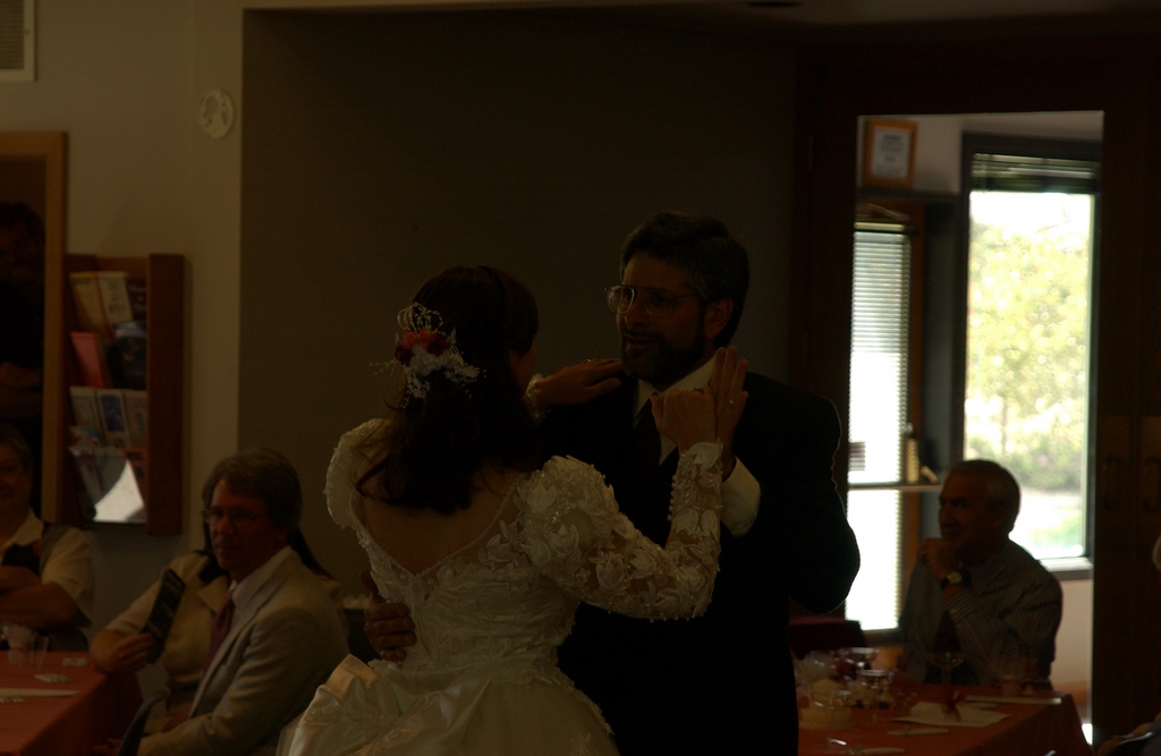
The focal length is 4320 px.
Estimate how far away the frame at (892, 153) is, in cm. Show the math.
Opposite edges: (889, 118), (889, 187)
Actual size ≈ 28.9 cm
Size in pixels = 187 - 118 = 69 px
Distance = focal length * actual size / size in pixels = 4320 * 28.9 / 69 = 1809.4 cm
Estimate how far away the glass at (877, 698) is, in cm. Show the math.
Opposite edges: (873, 669), (873, 721)
Actual size ≈ 12.3 cm
Size in pixels = 721 - 669 = 52 px
Distance = focal length * actual size / size in pixels = 4320 * 12.3 / 52 = 1021.8 cm
